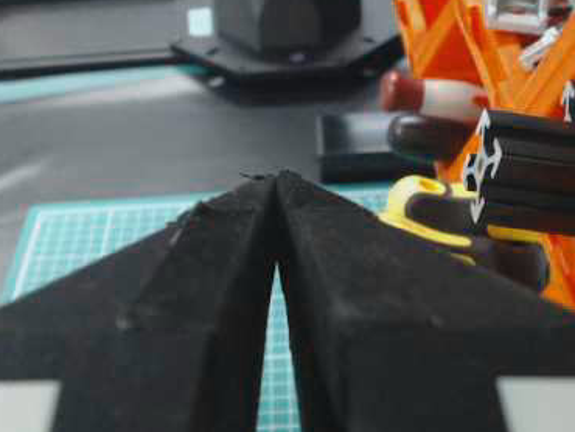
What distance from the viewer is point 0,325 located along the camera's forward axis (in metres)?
0.08

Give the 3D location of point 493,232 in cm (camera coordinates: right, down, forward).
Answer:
(7.0, 0.5, 34.8)

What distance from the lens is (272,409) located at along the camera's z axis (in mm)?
490

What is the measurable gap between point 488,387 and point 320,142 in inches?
23.55

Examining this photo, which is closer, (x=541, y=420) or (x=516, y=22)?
(x=541, y=420)

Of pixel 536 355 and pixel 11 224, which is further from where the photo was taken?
pixel 11 224

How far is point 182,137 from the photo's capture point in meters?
0.71

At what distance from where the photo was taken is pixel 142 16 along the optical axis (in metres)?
0.86

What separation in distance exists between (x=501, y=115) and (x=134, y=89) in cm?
56.4

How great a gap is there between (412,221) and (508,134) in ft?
0.44

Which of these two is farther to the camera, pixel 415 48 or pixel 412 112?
pixel 415 48

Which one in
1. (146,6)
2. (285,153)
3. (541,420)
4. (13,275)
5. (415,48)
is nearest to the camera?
(541,420)

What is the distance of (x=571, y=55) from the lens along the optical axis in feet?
0.83

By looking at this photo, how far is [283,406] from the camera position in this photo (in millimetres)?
492

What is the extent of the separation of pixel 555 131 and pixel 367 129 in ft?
1.51

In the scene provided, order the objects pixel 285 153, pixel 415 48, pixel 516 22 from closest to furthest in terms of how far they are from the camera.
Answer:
pixel 516 22 → pixel 415 48 → pixel 285 153

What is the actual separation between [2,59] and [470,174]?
62.9 centimetres

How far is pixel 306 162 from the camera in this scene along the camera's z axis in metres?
0.68

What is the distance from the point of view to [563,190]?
0.22 meters

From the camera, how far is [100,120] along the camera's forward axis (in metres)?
0.73

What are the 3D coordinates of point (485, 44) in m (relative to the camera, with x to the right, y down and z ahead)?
(0.063, -0.055, 0.321)

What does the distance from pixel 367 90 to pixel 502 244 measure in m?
0.41

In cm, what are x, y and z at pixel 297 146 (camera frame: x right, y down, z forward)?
(0.7, -4.7, 69.1)
